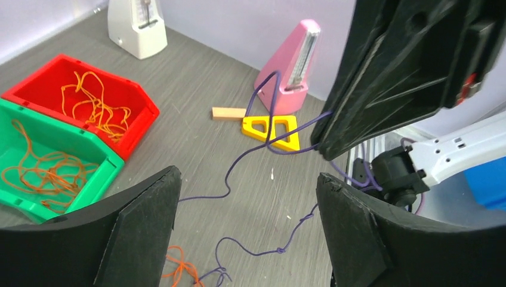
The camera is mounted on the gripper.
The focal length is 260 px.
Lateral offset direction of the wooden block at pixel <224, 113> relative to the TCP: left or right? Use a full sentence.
Horizontally, the wooden block at pixel <224, 113> is offset from the gripper to the left.
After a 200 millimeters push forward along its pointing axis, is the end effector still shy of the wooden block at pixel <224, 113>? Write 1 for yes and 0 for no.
1
